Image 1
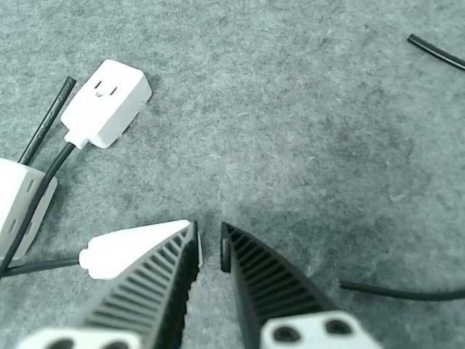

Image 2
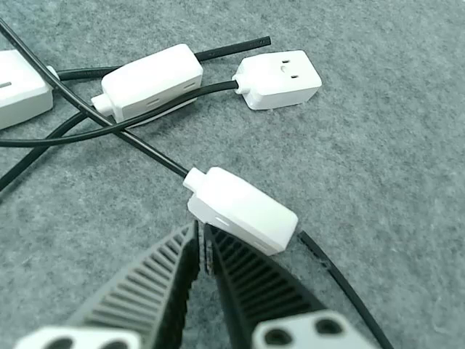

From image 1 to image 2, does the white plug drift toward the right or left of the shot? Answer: Right
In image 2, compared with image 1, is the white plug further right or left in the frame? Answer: Right
